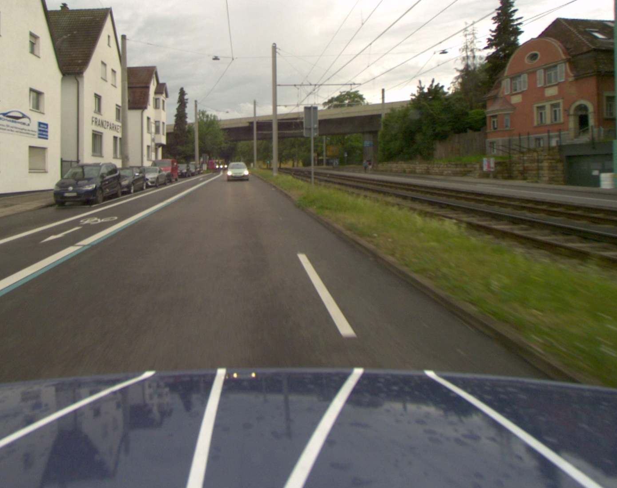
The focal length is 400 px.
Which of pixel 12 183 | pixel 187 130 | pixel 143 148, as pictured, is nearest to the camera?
pixel 12 183

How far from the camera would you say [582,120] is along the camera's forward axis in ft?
122

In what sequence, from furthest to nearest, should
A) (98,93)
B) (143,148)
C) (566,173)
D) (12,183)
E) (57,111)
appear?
(143,148) → (566,173) → (98,93) → (57,111) → (12,183)

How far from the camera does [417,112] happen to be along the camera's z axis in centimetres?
4679

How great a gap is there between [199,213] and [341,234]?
5846 millimetres

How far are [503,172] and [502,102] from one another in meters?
10.2

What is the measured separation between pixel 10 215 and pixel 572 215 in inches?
705

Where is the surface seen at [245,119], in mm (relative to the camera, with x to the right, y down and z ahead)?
(-12386, -24031, 75648)

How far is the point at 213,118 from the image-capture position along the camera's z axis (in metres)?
58.7

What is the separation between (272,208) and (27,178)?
13011 mm

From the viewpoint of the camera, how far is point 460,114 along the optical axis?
144 feet

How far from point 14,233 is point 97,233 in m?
2.49

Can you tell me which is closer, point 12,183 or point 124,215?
point 124,215

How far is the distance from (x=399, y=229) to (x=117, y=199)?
13908 mm

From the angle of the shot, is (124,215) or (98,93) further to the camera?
(98,93)

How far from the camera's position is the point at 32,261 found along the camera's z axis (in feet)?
21.0

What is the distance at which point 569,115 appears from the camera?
122 feet

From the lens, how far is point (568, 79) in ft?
121

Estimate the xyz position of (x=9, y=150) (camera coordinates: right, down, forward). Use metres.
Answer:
(-13.61, -4.03, 15.70)

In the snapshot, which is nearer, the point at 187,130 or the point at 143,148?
the point at 143,148

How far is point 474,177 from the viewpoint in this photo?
38321 mm

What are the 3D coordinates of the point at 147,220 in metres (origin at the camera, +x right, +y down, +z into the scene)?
(-4.82, -0.64, 11.41)

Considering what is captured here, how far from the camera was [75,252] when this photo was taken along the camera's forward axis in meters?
7.28
